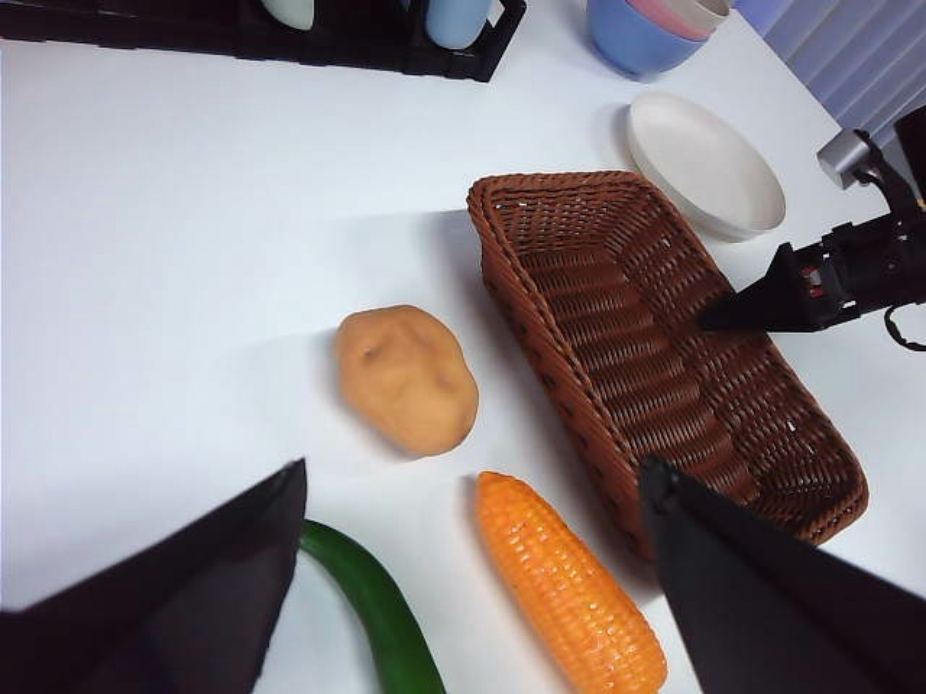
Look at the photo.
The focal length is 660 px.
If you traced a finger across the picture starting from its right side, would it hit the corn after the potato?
No
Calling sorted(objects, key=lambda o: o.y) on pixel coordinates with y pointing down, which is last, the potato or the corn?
The corn
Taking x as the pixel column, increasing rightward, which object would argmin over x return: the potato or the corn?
The potato
